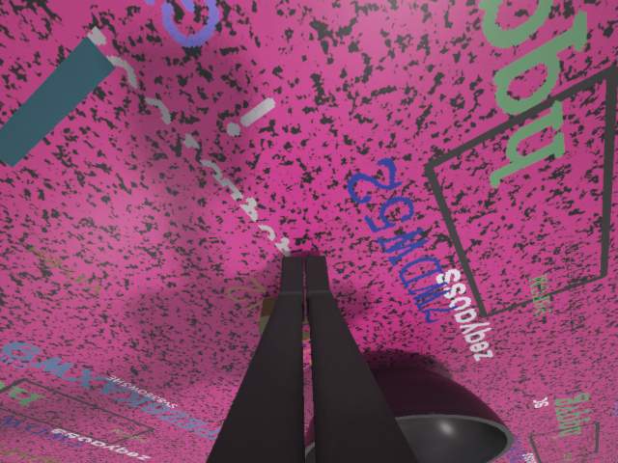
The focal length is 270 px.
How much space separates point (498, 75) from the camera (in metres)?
0.074

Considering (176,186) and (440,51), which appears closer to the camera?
(440,51)

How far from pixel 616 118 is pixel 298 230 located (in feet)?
0.347

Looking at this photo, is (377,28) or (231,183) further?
(231,183)

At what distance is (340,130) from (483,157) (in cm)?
4.9

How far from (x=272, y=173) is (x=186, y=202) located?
33 millimetres

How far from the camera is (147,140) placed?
0.269 ft

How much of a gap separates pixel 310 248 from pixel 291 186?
0.028 m

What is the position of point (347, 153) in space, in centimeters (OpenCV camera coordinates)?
(1.2, -2.5, 8.6)

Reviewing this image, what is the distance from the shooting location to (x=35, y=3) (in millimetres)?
63

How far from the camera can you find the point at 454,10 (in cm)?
6.6

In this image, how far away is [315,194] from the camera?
0.309 ft

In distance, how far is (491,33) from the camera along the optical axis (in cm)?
6.9

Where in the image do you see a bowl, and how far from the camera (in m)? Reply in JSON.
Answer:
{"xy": [436, 433], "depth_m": 0.180}

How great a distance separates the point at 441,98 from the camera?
0.077 metres

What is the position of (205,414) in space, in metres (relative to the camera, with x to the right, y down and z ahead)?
(-0.076, 0.134, 0.196)

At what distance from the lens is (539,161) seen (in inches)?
3.51
